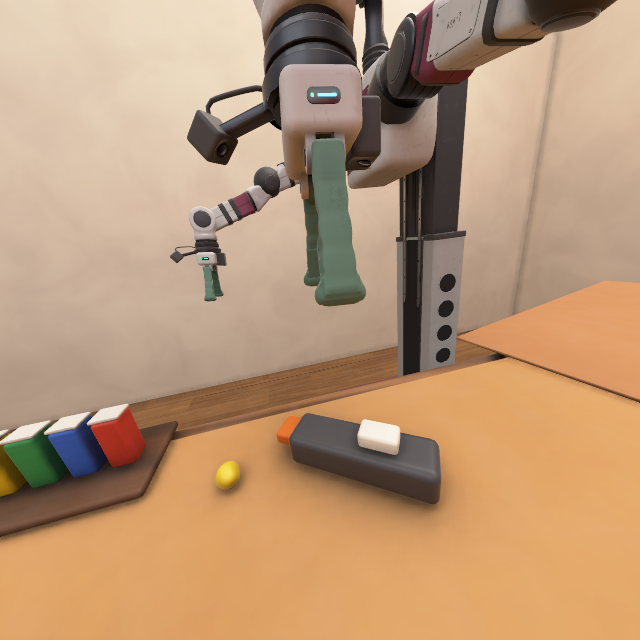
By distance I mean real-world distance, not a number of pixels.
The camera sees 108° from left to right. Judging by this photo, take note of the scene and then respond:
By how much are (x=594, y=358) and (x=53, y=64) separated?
208.7 centimetres

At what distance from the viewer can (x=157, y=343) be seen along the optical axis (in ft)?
4.909

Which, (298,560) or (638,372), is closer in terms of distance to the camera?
(298,560)

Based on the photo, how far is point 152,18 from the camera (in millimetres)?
1070

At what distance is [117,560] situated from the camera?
0.468 feet

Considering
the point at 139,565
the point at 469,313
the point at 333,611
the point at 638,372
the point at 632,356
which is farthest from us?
the point at 469,313

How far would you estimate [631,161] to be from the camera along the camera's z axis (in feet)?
4.168

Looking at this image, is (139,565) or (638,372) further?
(638,372)

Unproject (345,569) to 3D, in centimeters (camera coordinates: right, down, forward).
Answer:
(1.4, 13.6, 12.7)

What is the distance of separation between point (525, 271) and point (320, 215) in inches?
97.04

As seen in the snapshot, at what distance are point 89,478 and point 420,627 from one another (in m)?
0.252

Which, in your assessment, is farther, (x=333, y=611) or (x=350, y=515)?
(x=350, y=515)

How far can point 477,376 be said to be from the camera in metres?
0.270

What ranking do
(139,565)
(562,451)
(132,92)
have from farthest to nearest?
(132,92), (562,451), (139,565)

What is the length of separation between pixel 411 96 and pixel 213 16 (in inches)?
55.78

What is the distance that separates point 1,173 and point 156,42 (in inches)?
38.25

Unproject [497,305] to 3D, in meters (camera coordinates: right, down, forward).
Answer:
(1.538, -0.126, 2.007)

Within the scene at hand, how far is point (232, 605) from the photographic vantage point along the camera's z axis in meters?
0.119

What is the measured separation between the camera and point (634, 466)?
0.159 m

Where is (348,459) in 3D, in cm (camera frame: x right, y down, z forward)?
(2.0, 9.8, 16.3)

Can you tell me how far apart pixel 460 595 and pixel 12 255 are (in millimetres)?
2060

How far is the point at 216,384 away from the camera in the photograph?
166.6 cm

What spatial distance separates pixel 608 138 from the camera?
4.384 ft
